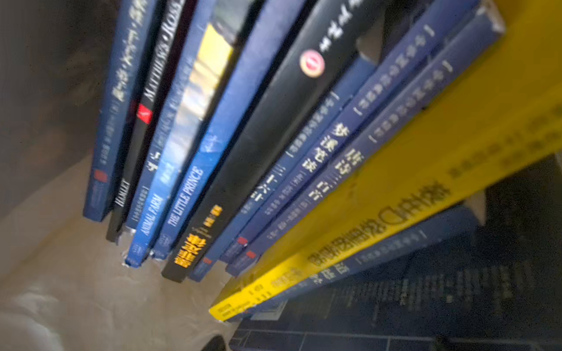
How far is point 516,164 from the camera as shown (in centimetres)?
5.6

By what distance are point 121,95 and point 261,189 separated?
54 mm

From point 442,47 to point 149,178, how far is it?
116 millimetres

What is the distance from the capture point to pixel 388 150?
0.08 meters

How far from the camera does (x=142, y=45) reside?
94 mm

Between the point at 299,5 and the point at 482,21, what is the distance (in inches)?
1.65

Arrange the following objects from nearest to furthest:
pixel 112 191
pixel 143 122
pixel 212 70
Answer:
pixel 212 70 < pixel 143 122 < pixel 112 191

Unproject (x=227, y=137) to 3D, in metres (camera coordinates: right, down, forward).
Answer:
(-0.018, -0.012, 0.108)

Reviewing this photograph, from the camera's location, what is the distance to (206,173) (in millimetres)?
118

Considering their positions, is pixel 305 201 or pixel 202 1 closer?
pixel 202 1

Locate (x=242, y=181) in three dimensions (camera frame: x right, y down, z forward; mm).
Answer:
(-13, 2, 114)

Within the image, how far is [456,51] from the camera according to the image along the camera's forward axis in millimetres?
62

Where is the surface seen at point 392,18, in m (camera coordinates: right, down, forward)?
(0.027, -0.036, 0.069)

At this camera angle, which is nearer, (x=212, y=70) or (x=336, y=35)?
(x=336, y=35)

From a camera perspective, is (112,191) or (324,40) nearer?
(324,40)

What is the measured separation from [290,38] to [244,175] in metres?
0.05

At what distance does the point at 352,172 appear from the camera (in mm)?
93

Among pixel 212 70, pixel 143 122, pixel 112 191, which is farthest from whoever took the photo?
pixel 112 191

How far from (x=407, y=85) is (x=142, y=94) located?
3.38 inches

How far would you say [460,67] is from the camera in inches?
2.52

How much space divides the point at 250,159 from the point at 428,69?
0.210 feet

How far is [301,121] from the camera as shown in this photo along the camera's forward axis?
91 millimetres

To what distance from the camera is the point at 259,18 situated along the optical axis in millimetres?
79
